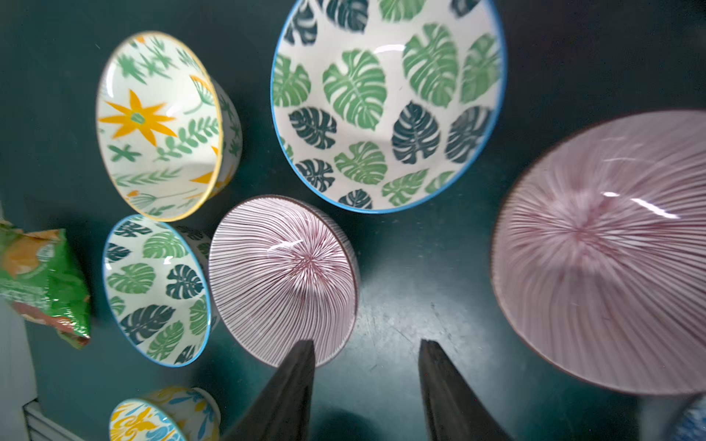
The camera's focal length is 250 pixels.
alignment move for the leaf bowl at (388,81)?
Right by 0.020 m, up by 0.089 m.
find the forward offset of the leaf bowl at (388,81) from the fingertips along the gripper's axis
0.128 m.
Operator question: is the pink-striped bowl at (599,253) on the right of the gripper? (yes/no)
Yes.
